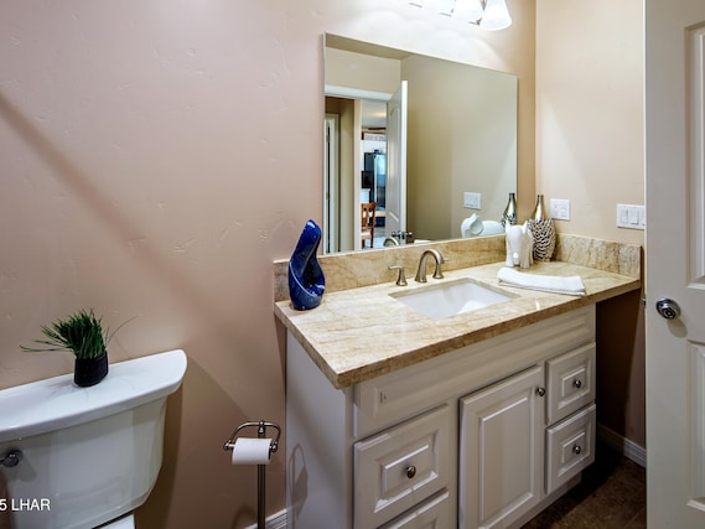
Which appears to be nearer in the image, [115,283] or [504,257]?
[115,283]

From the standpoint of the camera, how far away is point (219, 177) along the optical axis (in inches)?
51.4

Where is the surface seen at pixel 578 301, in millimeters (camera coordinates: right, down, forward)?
(793, 130, 1414)

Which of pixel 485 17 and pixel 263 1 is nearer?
pixel 263 1

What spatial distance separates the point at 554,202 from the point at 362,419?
161 centimetres

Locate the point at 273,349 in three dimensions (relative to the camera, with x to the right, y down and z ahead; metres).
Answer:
(-0.28, 0.30, 1.45)

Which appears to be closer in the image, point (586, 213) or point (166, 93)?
point (166, 93)

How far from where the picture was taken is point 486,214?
2024 millimetres

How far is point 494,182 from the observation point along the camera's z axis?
204 centimetres

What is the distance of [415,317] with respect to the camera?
125cm

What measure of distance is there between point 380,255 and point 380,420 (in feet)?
2.46

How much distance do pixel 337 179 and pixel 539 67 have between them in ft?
4.33

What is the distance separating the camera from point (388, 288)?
1595mm

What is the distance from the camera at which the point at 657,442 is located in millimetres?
1366

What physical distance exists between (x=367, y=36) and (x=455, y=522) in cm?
170

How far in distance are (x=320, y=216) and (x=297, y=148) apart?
0.83 feet

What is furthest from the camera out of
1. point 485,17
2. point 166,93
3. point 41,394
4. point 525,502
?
point 485,17

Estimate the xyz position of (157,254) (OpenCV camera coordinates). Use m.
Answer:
(-0.59, -0.03, 1.24)

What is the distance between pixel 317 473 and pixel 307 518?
0.70 ft

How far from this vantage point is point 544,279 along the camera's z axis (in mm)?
1544

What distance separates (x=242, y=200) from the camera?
135 centimetres

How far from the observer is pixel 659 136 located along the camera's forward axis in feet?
4.11

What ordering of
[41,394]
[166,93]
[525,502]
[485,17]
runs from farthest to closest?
[485,17] > [525,502] > [166,93] > [41,394]
